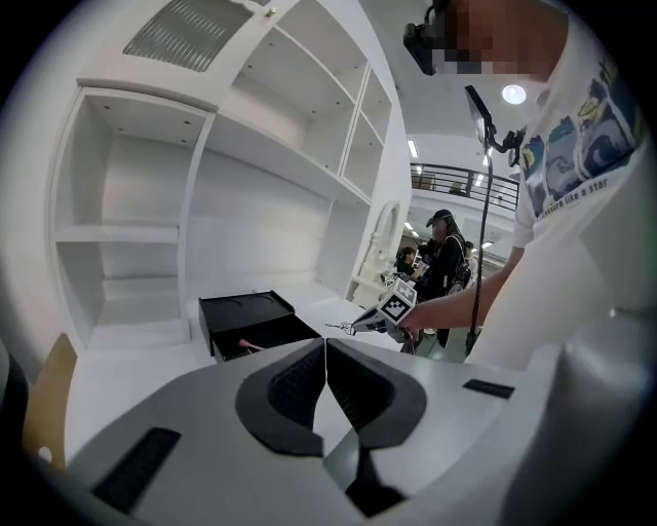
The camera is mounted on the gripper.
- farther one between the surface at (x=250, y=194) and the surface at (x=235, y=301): The surface at (x=250, y=194)
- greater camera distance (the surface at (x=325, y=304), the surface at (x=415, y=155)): The surface at (x=415, y=155)
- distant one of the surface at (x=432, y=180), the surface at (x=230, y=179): The surface at (x=432, y=180)
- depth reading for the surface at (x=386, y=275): 130cm
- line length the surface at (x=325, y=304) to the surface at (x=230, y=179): 64cm
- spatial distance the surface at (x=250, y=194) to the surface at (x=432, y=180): 494cm
